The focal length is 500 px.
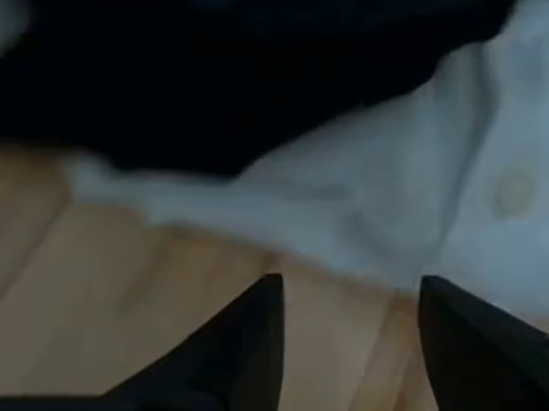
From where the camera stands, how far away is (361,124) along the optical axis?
193 mm

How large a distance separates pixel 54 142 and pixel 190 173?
0.051 m

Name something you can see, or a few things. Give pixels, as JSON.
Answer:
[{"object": "white shirt", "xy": [516, 179]}]

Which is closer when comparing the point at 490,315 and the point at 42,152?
the point at 490,315

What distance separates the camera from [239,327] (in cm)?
7.9

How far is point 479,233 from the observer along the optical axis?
17.9 cm

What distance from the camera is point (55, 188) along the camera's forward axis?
18.5 cm

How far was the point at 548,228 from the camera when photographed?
7.19 inches

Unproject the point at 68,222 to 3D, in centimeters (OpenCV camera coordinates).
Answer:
(-7.2, 0.6, 18.0)

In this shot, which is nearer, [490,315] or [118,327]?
[490,315]

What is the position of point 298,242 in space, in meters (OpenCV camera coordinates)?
(0.009, 0.013, 0.180)

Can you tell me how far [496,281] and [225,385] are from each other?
145mm

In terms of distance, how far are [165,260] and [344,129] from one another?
0.083 metres

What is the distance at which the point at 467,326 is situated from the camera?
0.253ft

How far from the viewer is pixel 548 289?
0.177m

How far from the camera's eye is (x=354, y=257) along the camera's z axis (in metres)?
0.179

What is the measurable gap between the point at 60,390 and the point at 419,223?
13.2 centimetres
